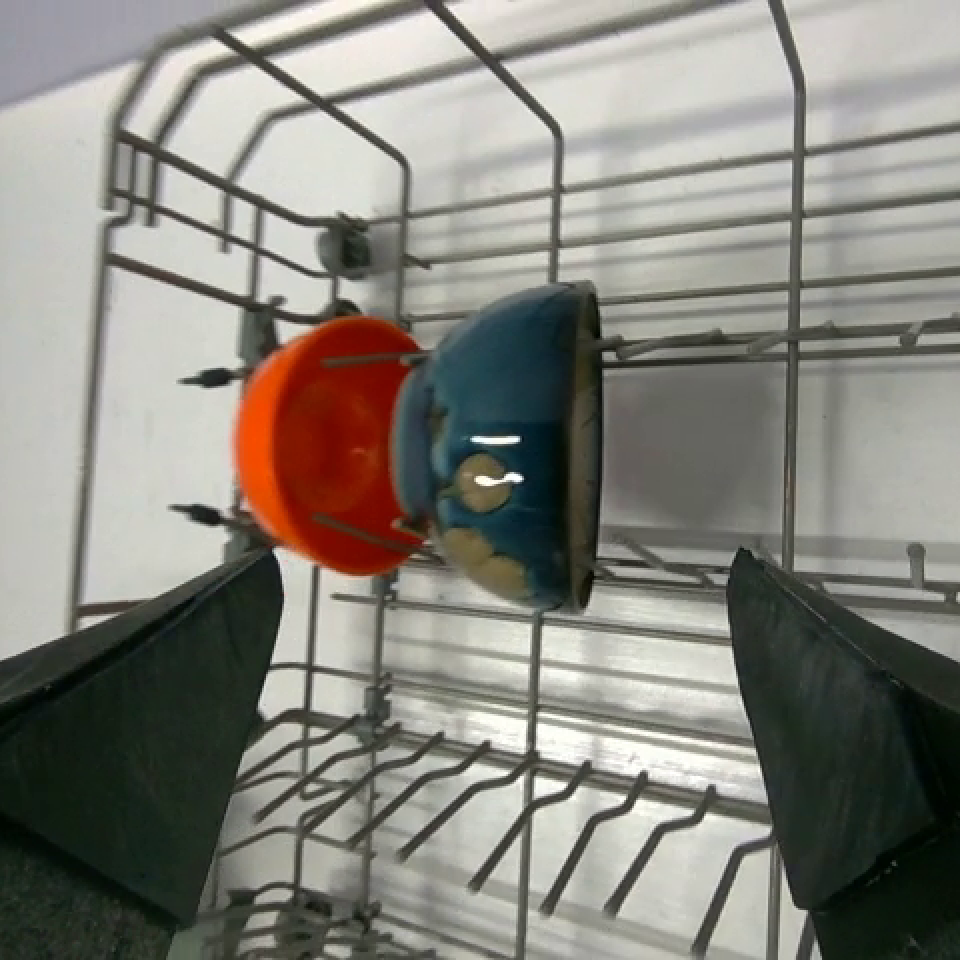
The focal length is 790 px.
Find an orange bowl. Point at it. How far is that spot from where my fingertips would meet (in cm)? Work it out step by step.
Where the fingertips would meet: at (500, 574), depth ≈ 14.9 cm
Orange bowl: at (301, 453), depth ≈ 32.7 cm
Forward = object depth − fingertip depth = 32.7 − 14.9 = 17.8 cm
Right of the fingertips ≈ -8.9 cm
Down from the fingertips ≈ -2.8 cm
Total distance = √(forward² + right² + down²) = √(17.8² + (-8.9)² + (-2.8)²) = 20.1 cm
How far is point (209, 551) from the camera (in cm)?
51.2
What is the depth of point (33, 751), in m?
0.078
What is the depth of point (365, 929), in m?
0.424
